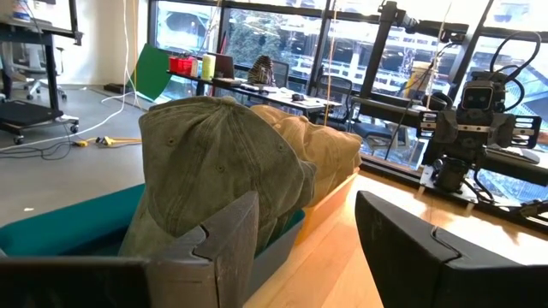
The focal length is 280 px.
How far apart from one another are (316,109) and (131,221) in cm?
195.2

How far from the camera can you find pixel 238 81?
100.44 inches

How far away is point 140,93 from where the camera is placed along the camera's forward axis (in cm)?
429.6

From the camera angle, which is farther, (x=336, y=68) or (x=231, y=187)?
(x=336, y=68)

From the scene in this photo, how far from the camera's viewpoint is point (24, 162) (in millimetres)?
2106

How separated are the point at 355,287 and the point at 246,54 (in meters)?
3.98

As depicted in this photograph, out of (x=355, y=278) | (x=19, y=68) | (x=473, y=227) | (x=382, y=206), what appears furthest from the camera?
(x=19, y=68)

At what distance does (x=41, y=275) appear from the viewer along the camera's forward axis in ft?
0.12

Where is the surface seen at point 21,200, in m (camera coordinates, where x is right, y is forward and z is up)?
(-1.578, 1.701, -0.274)

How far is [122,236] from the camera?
1.077 ft

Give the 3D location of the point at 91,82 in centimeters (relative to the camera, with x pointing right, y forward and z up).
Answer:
(-304.9, 451.8, 121.7)

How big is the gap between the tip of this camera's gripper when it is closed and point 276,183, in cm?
16.0

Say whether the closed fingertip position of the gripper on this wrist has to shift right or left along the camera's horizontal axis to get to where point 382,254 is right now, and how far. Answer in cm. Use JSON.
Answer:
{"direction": "right", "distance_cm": 2.1}

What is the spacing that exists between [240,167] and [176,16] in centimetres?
489.5

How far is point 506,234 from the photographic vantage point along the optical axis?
55.0 centimetres

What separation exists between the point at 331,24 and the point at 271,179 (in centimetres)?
348.7

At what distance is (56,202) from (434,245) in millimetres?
2229

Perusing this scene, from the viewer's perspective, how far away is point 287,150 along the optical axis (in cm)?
27.4

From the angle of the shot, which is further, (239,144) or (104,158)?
(104,158)

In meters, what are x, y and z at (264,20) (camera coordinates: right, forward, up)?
(-0.166, 3.713, 1.824)

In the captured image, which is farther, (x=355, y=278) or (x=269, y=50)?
(x=269, y=50)

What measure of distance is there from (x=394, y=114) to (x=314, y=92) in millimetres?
2536

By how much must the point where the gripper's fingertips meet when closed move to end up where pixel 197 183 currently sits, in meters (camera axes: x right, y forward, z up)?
(-0.083, 0.146, -0.006)

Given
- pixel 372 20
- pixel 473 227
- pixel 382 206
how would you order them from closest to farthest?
pixel 382 206
pixel 473 227
pixel 372 20

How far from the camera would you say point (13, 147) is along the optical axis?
2295mm

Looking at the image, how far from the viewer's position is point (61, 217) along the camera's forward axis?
0.898 feet

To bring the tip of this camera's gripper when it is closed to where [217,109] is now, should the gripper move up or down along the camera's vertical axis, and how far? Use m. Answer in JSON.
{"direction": "up", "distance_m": 0.064}
